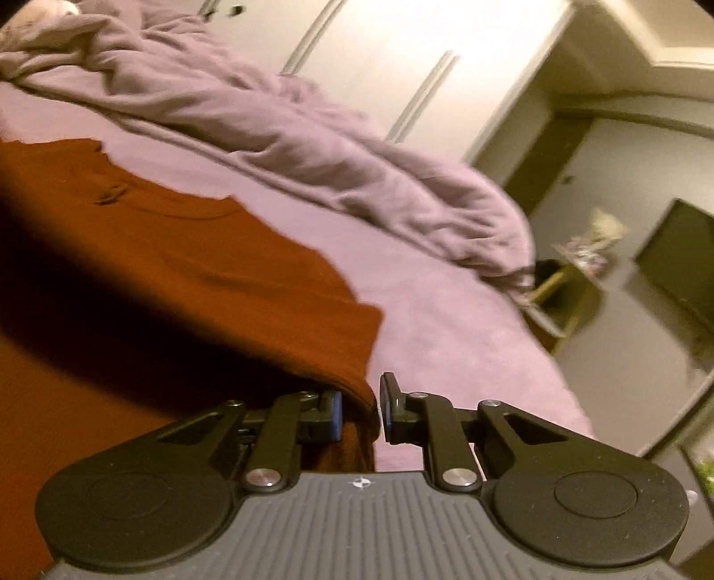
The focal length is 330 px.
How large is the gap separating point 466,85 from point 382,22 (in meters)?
0.664

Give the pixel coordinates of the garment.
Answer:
[178,267]

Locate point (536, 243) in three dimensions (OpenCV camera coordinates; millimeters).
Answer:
(1499, -502, 2552)

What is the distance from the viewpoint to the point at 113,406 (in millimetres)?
104

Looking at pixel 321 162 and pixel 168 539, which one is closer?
pixel 168 539

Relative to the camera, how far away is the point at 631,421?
1.182 m

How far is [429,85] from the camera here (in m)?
1.702

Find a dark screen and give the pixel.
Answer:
[678,267]

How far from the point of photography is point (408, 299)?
35.8 cm

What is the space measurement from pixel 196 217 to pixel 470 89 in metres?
2.079

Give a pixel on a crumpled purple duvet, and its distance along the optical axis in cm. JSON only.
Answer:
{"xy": [312, 133], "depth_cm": 47.7}

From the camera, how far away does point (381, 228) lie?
53.6 cm

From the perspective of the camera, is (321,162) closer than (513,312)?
Yes

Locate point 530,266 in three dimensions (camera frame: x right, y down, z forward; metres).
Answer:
(0.362, -0.076, 0.649)

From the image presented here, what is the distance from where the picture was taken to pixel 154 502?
0.140 ft

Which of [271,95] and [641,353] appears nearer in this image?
[271,95]

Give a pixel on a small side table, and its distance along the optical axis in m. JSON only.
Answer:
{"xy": [562, 285], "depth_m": 1.963}

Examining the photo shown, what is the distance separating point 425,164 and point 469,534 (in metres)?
0.667

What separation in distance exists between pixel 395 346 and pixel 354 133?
0.483m

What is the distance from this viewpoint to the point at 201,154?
40.6 centimetres

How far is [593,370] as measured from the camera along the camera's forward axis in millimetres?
1559
